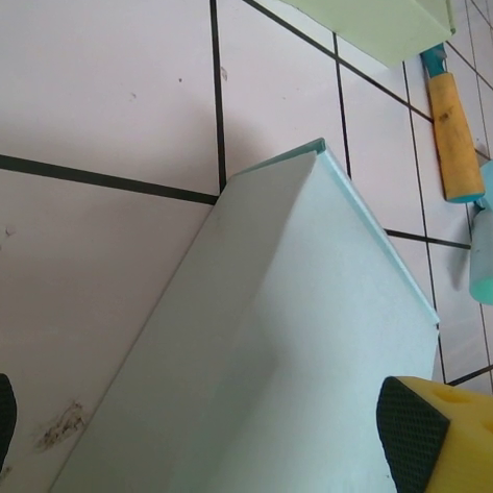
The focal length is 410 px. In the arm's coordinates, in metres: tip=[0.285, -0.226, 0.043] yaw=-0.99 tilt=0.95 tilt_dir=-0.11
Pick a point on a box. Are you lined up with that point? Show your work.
Box: at (275, 338)
Going straight down, the gripper lands at: (195, 395)
Offset right in the picture: about 0.022 m
Offset up in the picture: about 0.013 m
Picture right, in the arm's axes = (cos(yaw), sin(yaw)) = (cos(-0.99), sin(-0.99)) = (0.549, -0.836)
Picture up, in the arm's axes = (-sin(yaw), cos(yaw)) = (0.836, 0.549)
Move = offset right * picture right + offset up * picture up = 0.022 * (0.549, -0.836) + 0.013 * (0.836, 0.549) = (0.023, -0.011) m
Goal = tip + move = (0.285, -0.226) + (0.023, -0.011) = (0.308, -0.237) m
Length of the move = sqrt(0.023^2 + (-0.011)^2) = 0.025 m
Lined up (within 0.02 m)? 0.025 >= 0.02, so no
